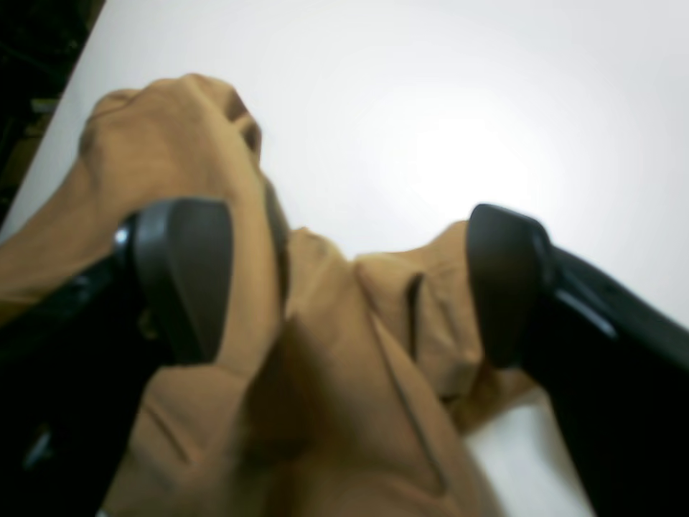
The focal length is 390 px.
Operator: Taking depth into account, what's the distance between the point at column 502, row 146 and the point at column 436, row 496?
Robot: 15.1cm
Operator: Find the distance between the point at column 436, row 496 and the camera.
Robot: 15.2cm
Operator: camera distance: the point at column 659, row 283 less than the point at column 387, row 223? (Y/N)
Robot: Y
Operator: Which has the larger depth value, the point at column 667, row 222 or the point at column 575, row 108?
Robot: the point at column 575, row 108
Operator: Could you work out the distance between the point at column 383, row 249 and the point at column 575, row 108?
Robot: 10.4cm
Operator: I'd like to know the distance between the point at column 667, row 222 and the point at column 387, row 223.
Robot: 11.1cm
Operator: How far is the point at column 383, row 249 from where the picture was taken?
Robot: 19.3cm
